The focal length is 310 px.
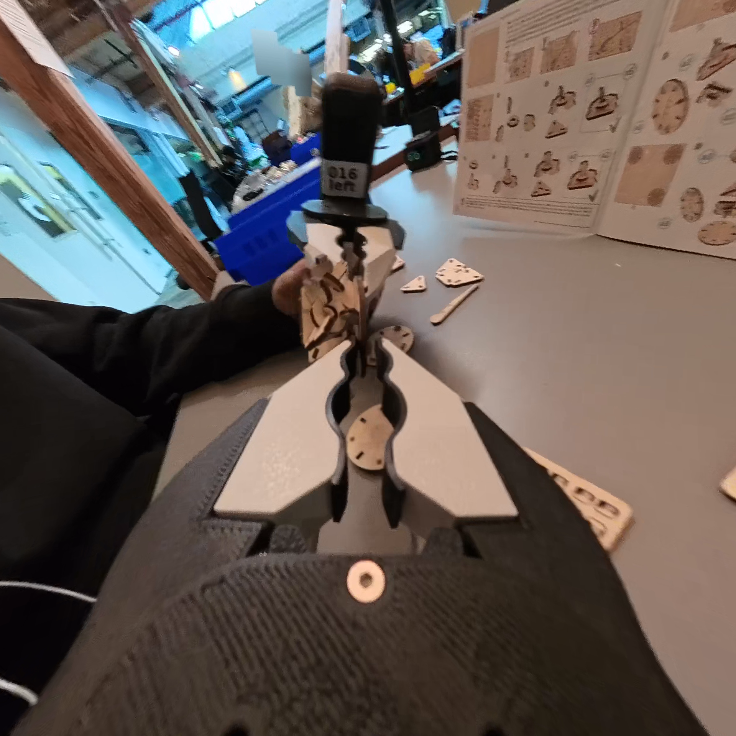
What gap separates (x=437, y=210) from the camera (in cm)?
47.5

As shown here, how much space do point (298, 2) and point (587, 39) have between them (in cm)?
697.6

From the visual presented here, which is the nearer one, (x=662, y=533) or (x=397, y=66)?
(x=662, y=533)

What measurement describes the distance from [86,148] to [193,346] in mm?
1860

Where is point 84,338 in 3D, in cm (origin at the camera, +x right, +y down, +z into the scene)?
(-33.9, -3.5, 36.9)

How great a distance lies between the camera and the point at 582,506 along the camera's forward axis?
0.140 m

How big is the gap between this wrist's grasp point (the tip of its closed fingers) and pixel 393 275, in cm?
25.5

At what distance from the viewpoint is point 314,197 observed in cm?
51.4

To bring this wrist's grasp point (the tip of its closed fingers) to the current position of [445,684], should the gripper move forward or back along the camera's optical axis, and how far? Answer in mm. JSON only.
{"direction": "back", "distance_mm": 113}

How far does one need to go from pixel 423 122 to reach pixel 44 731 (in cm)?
86.7

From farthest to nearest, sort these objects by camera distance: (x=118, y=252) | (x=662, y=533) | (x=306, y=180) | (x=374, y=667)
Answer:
(x=118, y=252) > (x=306, y=180) > (x=662, y=533) > (x=374, y=667)

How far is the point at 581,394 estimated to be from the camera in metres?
0.179

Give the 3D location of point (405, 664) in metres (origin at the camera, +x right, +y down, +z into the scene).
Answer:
(0.005, 0.040, 0.042)

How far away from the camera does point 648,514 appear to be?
0.131 m

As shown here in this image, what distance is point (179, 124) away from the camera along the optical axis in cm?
499.9

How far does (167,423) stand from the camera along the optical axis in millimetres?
398

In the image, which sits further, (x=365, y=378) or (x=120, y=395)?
(x=120, y=395)

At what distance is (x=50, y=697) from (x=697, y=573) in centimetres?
18.2

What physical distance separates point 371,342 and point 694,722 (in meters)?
0.267

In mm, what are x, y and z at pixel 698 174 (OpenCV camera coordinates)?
(217, -127, 203)

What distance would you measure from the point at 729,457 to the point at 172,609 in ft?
0.669

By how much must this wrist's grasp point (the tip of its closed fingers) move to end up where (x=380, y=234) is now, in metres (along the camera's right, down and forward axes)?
(0.009, -0.084, 0.076)

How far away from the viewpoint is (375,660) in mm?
42

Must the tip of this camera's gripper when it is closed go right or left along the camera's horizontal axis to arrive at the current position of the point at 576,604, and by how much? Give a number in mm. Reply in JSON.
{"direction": "right", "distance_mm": 34}

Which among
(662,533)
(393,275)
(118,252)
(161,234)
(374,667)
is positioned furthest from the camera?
(118,252)

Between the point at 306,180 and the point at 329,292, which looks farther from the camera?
the point at 306,180

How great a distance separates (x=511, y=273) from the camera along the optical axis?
287mm
